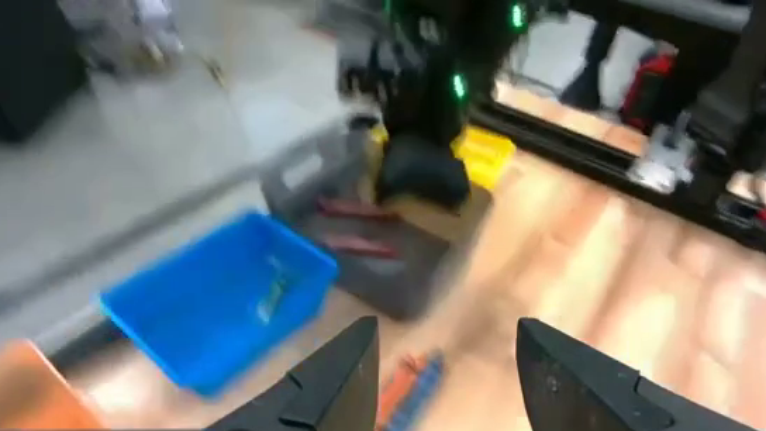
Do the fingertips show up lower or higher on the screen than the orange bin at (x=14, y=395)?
higher
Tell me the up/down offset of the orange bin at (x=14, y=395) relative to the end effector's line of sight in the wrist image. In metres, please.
0.141 down
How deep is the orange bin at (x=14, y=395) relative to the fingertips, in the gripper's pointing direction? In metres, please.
0.164
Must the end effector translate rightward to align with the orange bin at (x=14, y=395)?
no
